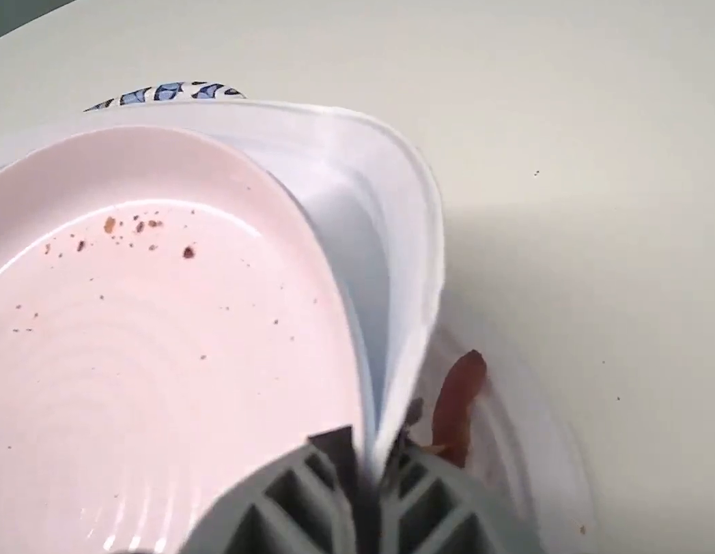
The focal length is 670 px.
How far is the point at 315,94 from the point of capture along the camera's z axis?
1.364ft

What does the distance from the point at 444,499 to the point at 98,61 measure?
0.569 metres

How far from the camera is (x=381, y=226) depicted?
14.5 centimetres

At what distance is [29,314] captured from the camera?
17.7 centimetres

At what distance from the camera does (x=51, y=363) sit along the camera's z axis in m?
0.167

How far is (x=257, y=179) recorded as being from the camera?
15.7cm

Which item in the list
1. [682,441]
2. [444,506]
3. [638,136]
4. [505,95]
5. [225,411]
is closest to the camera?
[444,506]

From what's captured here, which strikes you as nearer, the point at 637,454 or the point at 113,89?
the point at 637,454

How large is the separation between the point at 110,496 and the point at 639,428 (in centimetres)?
15.9

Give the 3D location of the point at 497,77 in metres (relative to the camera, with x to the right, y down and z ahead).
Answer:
(0.080, -0.114, 0.372)

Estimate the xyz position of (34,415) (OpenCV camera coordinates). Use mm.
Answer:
(-81, 35, 162)

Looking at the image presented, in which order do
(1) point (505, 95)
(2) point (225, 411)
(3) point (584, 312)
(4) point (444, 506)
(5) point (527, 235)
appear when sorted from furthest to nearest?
(1) point (505, 95) → (5) point (527, 235) → (3) point (584, 312) → (2) point (225, 411) → (4) point (444, 506)

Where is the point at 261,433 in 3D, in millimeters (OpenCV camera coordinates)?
(-21, 33, 141)

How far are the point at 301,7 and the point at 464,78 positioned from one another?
0.667 ft

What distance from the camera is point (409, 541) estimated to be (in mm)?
94

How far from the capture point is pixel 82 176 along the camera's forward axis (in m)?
0.185

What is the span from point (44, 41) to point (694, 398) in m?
0.677

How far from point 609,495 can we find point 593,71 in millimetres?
242

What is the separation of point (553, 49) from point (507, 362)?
0.242 metres

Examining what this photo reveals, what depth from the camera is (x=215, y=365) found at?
0.498 ft

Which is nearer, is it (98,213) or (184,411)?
(184,411)

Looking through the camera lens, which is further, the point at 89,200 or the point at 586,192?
the point at 586,192

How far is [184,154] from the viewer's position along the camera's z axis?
0.566ft
